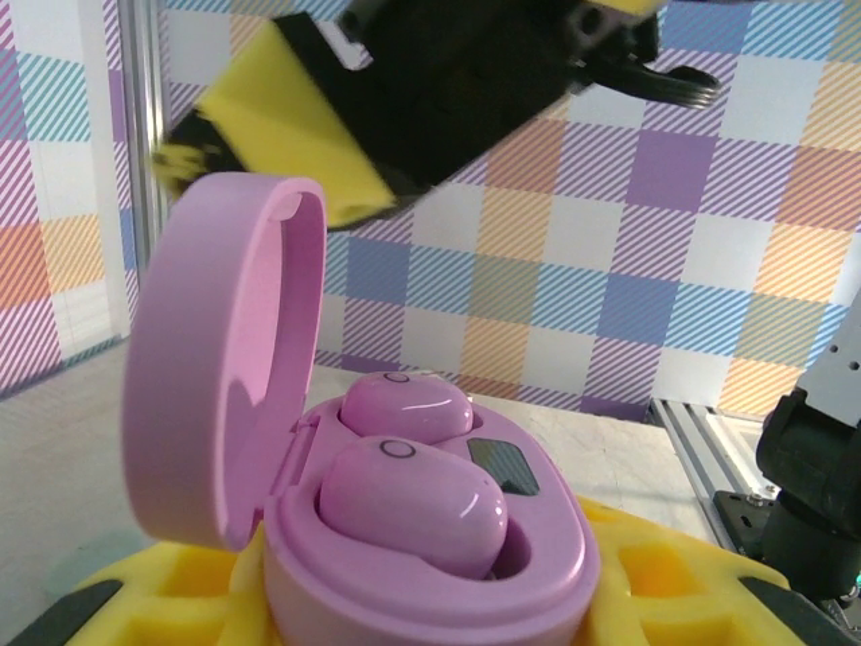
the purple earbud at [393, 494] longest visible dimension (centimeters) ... 2
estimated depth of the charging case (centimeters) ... 5
